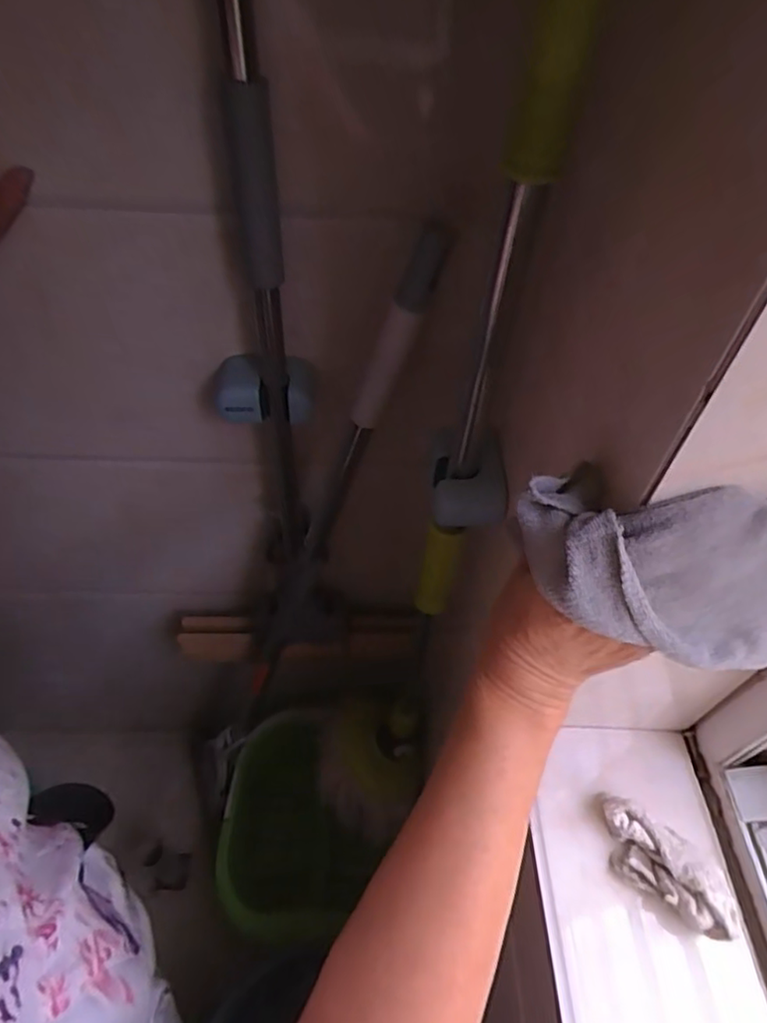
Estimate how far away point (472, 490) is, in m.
0.49
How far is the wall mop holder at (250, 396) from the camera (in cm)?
62.3
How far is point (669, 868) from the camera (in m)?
0.37
